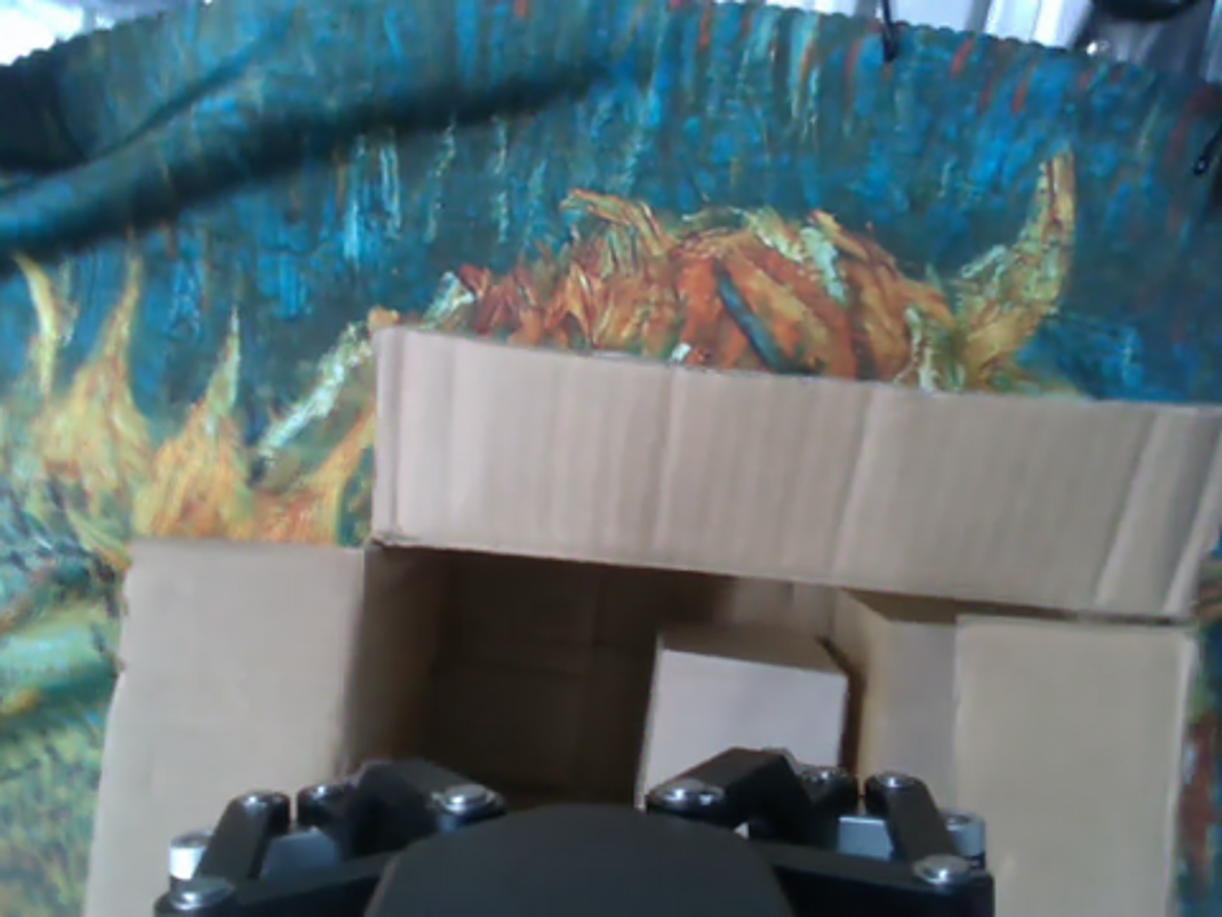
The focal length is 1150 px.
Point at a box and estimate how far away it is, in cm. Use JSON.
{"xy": [619, 497], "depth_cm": 27.4}
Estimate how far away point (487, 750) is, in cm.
42.2
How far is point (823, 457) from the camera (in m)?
0.265
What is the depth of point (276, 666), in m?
0.282
